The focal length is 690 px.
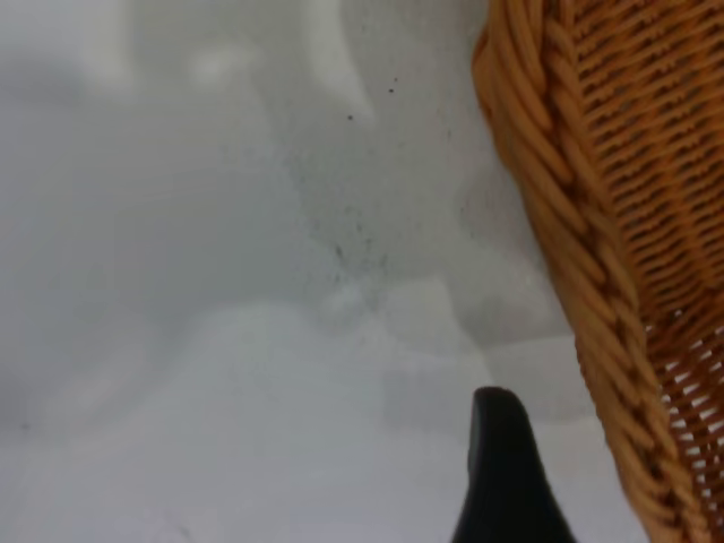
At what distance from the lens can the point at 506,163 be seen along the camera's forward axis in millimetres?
237

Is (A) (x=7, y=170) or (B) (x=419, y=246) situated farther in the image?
(B) (x=419, y=246)

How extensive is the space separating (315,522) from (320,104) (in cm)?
15.7

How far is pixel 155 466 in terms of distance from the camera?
243 mm

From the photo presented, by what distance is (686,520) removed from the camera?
188 millimetres

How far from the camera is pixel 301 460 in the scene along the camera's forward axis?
0.258 meters

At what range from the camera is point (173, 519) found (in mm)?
252

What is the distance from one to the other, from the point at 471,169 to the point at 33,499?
0.185 metres

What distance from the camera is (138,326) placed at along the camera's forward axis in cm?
22.4

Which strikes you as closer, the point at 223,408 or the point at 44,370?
the point at 44,370

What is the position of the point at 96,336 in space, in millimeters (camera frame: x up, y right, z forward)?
(-18, -87, 222)

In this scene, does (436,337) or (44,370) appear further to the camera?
(436,337)

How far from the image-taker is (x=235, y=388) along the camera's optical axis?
240 mm

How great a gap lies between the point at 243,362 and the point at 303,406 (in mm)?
29

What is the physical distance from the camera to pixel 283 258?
229mm

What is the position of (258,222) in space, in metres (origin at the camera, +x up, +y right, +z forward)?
(0.018, -0.036, 0.223)

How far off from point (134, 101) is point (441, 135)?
0.096 metres

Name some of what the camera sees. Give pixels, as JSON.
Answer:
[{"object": "basket", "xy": [589, 284]}]
